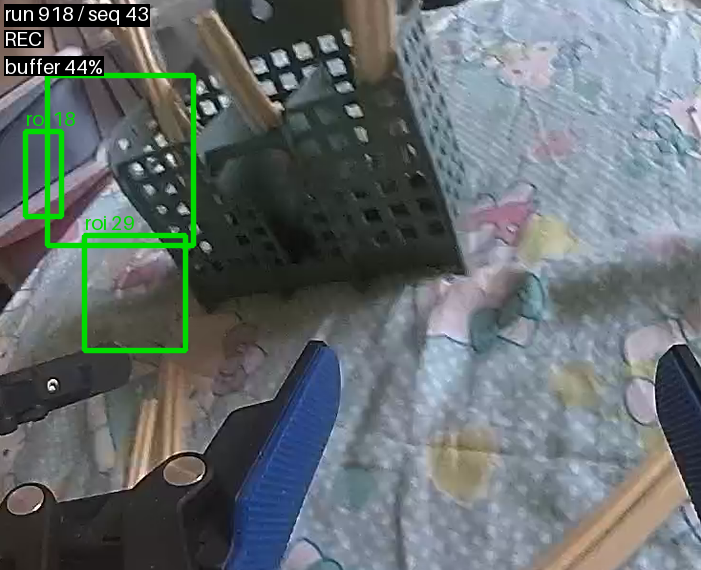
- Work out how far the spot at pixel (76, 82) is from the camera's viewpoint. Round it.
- 79 centimeters
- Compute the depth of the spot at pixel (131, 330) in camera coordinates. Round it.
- 37 centimeters
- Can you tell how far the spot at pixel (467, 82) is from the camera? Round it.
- 45 centimeters
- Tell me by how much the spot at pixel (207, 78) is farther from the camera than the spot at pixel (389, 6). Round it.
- 13 centimeters
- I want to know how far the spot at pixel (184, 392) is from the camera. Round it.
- 31 centimeters
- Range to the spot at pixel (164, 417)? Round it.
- 30 centimeters
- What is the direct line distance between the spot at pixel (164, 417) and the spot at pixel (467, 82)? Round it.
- 34 centimeters
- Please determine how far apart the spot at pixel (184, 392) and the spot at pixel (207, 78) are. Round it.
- 18 centimeters
